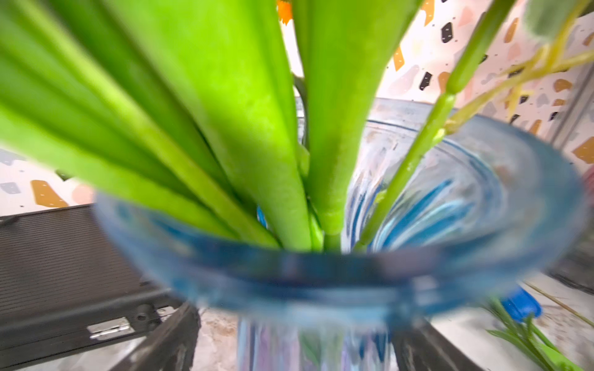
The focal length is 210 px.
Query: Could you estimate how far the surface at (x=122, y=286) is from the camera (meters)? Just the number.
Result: 0.209
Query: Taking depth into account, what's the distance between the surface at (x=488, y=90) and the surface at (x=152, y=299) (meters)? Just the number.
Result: 0.662
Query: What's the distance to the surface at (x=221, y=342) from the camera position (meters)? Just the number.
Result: 0.220
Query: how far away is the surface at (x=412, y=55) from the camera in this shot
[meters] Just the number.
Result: 0.365
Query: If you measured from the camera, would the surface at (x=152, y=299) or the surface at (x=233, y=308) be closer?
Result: surface at (x=233, y=308)
